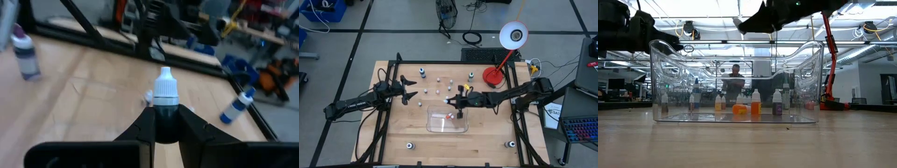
At what distance from the camera does point [57, 97] appear? I need it in metres. A rough figure will do. Answer in a sentence.
Answer: Seen from the camera, point [57, 97] lies at a depth of 0.33 m.
Depth estimate for the white cap seen at [165, 88], please. I need it in metres. A rough figure will do. Answer in a sentence.
Answer: The distance from the camera to the white cap seen at [165, 88] is 0.10 m.
In this image, is point [11, 79] over 0.6 m away from the camera? Reply YES or NO.
Answer: NO
Point [76, 100] and point [171, 62]: which is further from the camera? Answer in a sentence.
Answer: When point [76, 100] and point [171, 62] are compared by camera distance, the farther is point [171, 62].
